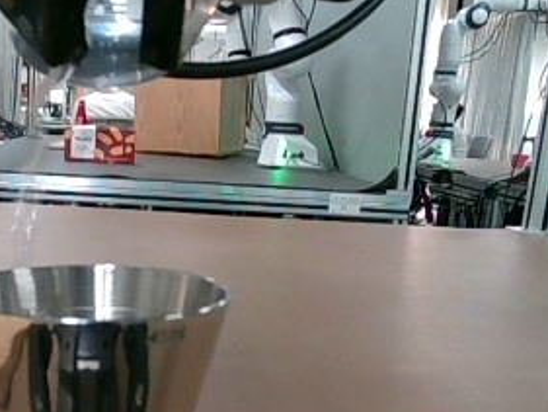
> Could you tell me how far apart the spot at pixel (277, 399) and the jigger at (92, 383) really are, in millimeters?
About 366 mm apart.
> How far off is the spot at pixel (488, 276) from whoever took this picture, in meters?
Depth: 0.929 m.
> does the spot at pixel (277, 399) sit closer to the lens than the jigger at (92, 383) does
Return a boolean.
false
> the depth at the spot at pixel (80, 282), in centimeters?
Depth: 14.5 cm.
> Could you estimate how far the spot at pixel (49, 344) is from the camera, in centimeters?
Roughly 10.3 cm from the viewpoint.
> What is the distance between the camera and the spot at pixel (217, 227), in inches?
Depth: 45.6 in.
